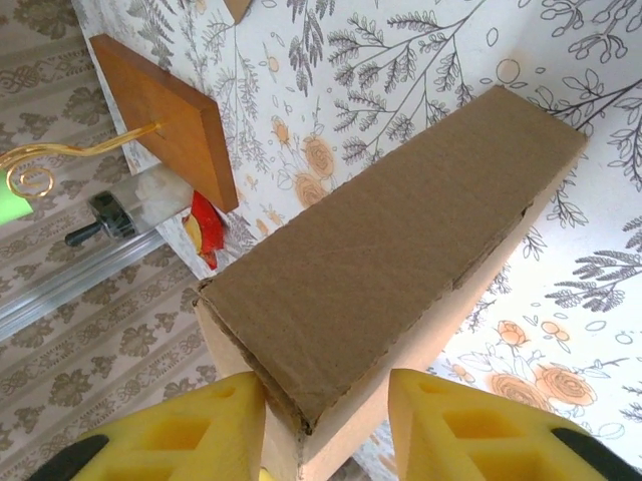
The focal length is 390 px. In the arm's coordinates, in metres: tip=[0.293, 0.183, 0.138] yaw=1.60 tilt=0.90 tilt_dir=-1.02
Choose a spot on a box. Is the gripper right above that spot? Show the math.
Box: at (381, 262)
Where the gripper would land: (328, 389)
Gap right in the picture ≈ -0.008 m, after correcting for the viewing angle (in raw pixels, the point is right of the landing spot)
Gap up in the picture ≈ 0.019 m
Picture right, in the arm's axes = (cos(yaw), sin(yaw)) = (cos(1.60), sin(1.60)) = (-0.029, 1.000)
Picture up, in the arm's axes = (-sin(yaw), cos(yaw)) = (-1.000, -0.029)
Move = gap right * picture right + gap up * picture up = -0.008 * (-0.029, 1.000) + 0.019 * (-1.000, -0.029) = (-0.019, -0.009) m
New position = tip + move = (0.293, 0.183) + (-0.019, -0.009) = (0.274, 0.174) m
Distance to move = sqrt((-0.019)^2 + (-0.009)^2) = 0.021 m
Lined up (within 0.02 m)? 0.021 >= 0.02, so no
